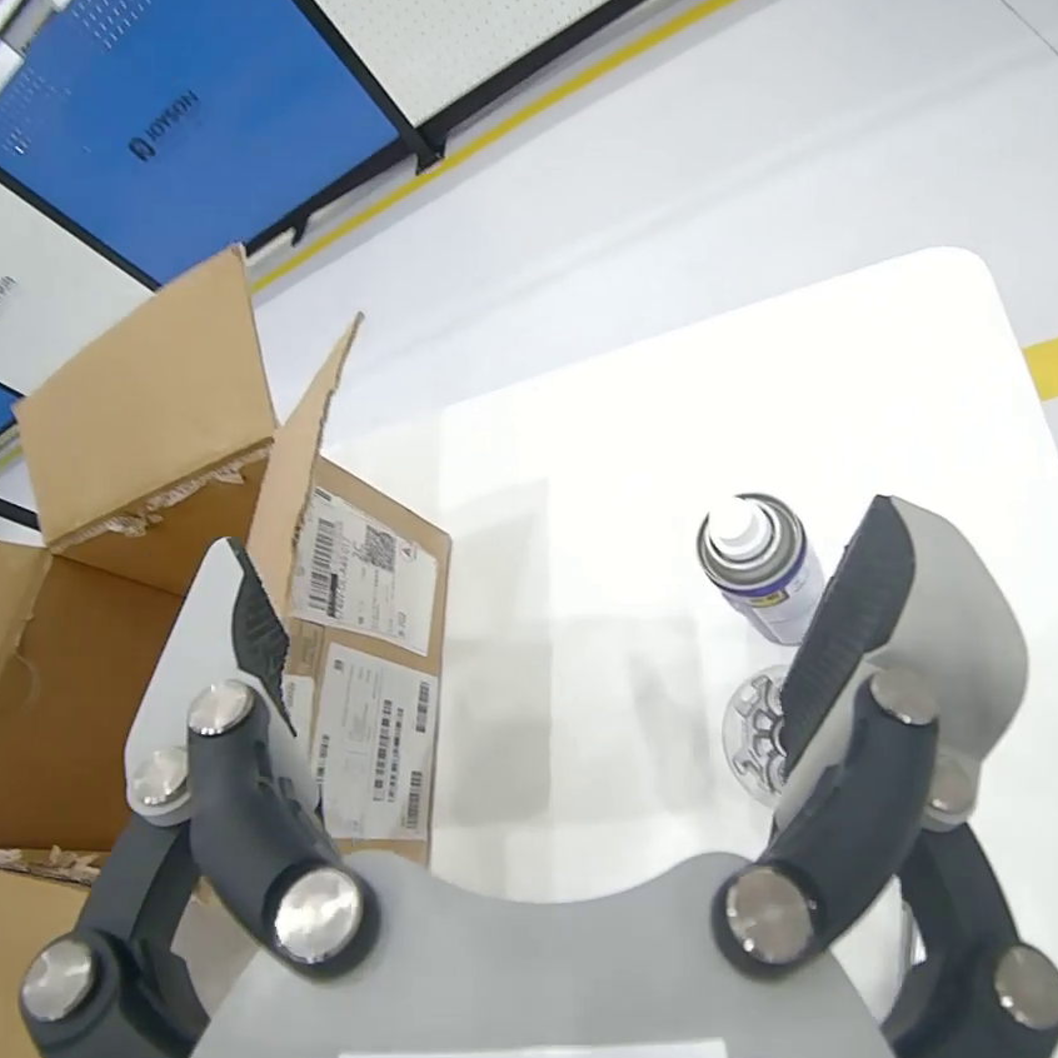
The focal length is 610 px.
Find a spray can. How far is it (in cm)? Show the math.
Pixel: (755, 552)
Endpoints: (728, 602), (803, 527)
Size in pixels = sqrt((803 - 728)^2 + (602 - 527)^2) = 106 px
Actual size: about 4.4 cm
Depth = focal length * actual size / size in pixels = 610 * 4.4 / 106 = 25.3 cm
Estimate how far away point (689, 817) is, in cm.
30.8
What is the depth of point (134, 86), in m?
1.948
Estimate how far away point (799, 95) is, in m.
1.370
